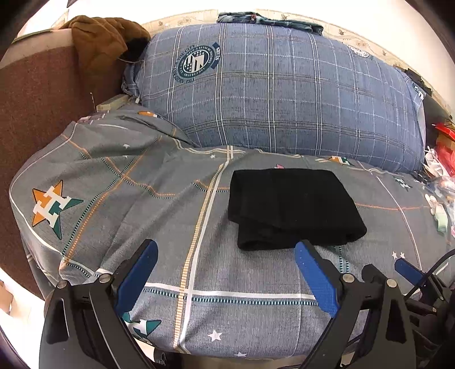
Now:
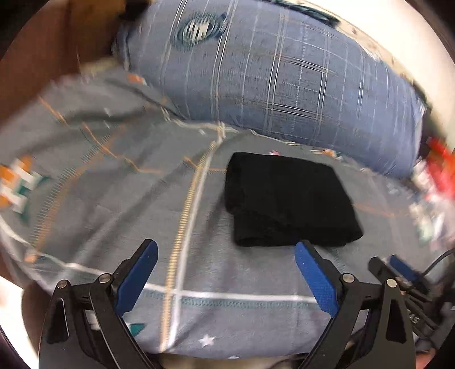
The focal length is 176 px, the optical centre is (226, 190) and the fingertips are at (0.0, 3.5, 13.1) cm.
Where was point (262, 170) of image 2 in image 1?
[259, 183]
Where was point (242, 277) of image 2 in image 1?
[247, 278]
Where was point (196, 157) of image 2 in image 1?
[206, 179]
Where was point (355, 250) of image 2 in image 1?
[359, 247]
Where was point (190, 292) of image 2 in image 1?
[200, 291]
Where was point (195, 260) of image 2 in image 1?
[205, 264]
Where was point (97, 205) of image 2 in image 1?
[121, 223]
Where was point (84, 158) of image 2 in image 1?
[108, 184]
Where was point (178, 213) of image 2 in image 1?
[191, 227]
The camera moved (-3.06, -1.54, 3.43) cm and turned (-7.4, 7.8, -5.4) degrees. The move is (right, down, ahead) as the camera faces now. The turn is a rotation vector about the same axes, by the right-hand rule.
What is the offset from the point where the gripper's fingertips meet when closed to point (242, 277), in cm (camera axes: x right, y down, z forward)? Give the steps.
Same point in image 1: (247, 278)
Lens distortion: small
Without the rotation = (247, 278) rotated by (7.4, -7.8, 5.4) degrees = (216, 251)
Shift in x = 216 - 242 = -26 px
Pixels from centre = 216 - 226 = -10 px
Depth = (focal length * move right - pixels from centre * move ahead) / shift = (176 * (-3.06) - (-10) * 3.43) / (-26) = (-538.56 - (-34.3)) / (-26) = -504.26 / (-26) = 19.4 cm
Right of the camera ≈ 1.9 cm
Down from the camera ≈ 10.6 cm
Offset = (right, down, depth) - fingertips = (1.9, 10.6, 19.4) - (0.0, 3.5, 13.1) = (1.9, 7.1, 6.3) cm
If I closed now, would that point be between the fingertips? no
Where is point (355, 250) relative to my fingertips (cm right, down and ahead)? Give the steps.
Same point in image 1: (359, 247)
Lens distortion: large, but it mostly cancels out here
Without the rotation = (359, 247) rotated by (7.4, -7.8, 5.4) degrees = (317, 229)
Shift in x = 317 - 355 = -38 px
Pixels from centre = 317 - 226 = 91 px
Depth = (focal length * move right - pixels from centre * move ahead) / shift = (176 * (-3.06) - 91 * 3.43) / (-38) = (-538.56 - 312.13) / (-38) = -850.69 / (-38) = 22.4 cm
Right of the camera ≈ 21.9 cm
Down from the camera ≈ 10.2 cm
Offset = (right, down, depth) - fingertips = (21.9, 10.2, 22.4) - (0.0, 3.5, 13.1) = (21.9, 6.7, 9.3) cm
If I closed now, would that point be between the fingertips? no
